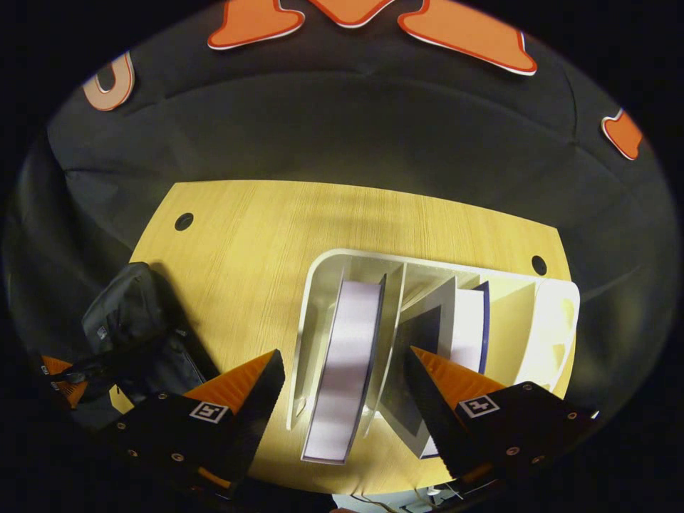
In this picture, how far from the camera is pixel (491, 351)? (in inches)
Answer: 9.2 inches.
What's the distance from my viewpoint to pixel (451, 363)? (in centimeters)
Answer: 11.3 centimeters.
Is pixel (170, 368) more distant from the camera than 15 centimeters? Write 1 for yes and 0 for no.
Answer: 1
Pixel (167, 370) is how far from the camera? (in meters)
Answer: 0.253 meters.
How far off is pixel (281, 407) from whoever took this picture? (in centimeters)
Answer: 27.1 centimeters.
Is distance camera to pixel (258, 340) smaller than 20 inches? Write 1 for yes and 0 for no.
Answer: 1
